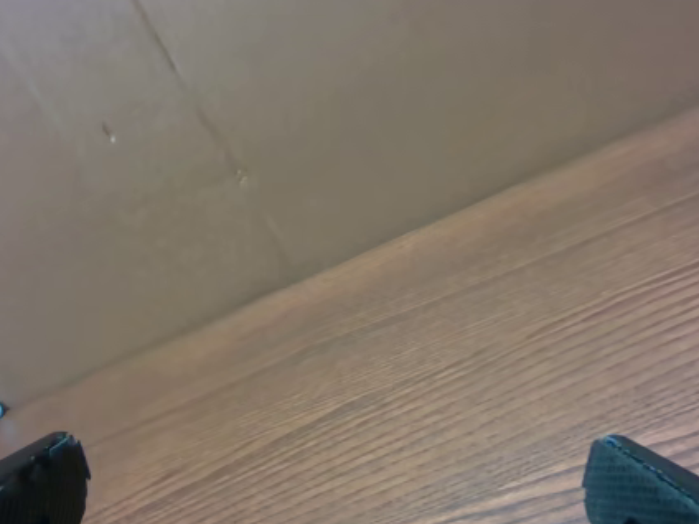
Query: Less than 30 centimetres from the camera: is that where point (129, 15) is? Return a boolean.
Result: false
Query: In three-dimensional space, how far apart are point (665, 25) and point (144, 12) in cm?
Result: 54.8 centimetres
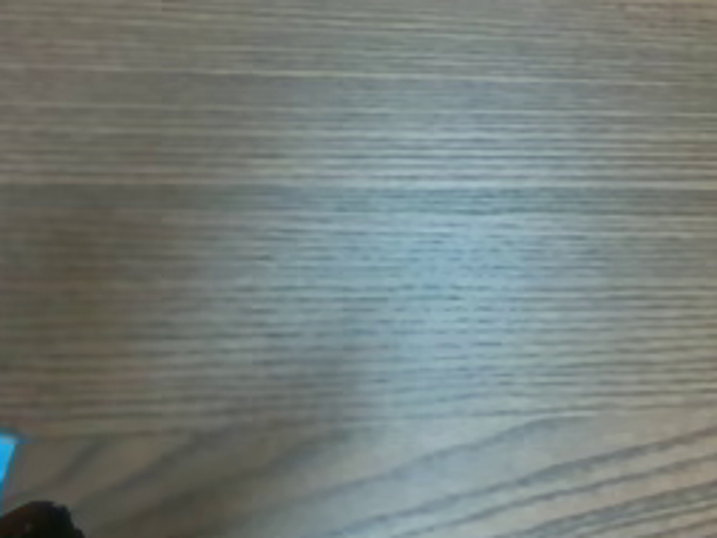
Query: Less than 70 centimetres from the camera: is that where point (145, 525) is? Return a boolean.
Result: true
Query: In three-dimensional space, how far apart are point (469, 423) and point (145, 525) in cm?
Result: 12.2 centimetres
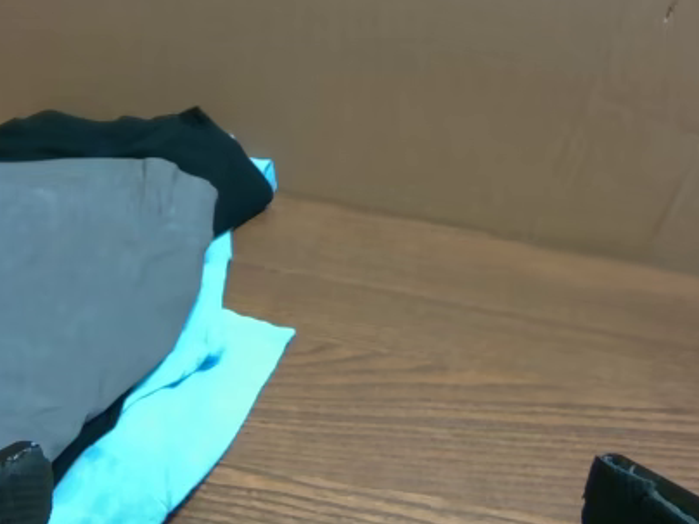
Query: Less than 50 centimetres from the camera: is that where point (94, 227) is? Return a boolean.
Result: true
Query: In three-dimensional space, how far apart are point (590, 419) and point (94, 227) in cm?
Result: 37.2 centimetres
